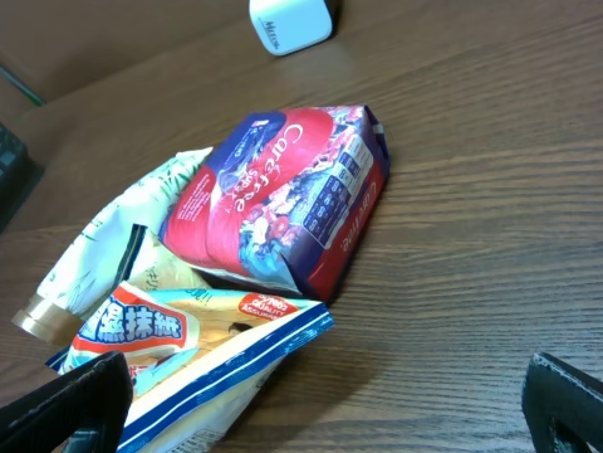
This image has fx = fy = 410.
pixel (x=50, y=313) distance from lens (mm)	322
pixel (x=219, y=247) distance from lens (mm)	250
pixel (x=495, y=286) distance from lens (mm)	208
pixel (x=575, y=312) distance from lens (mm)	182
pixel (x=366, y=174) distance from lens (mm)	256
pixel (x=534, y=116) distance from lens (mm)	258
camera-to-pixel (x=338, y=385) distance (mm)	220
